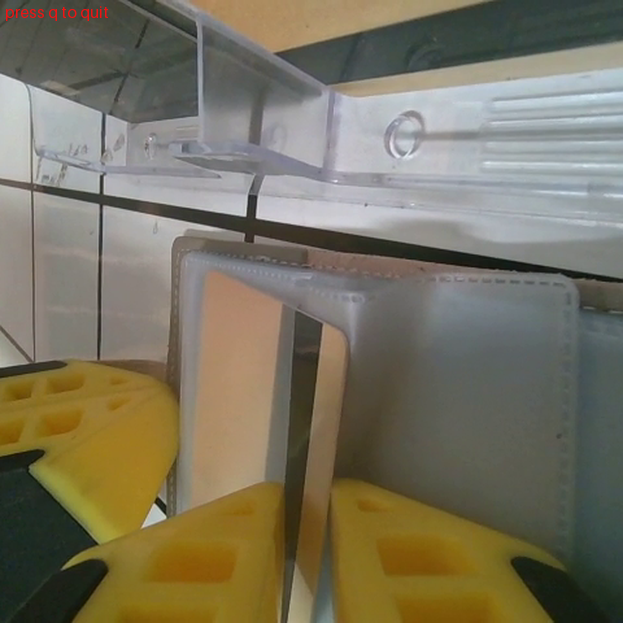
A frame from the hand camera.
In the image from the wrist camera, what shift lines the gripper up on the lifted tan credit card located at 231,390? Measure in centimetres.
Left by 1.6 cm / up by 0.8 cm

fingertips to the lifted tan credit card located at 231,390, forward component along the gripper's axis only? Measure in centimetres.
Approximately 2.5 cm

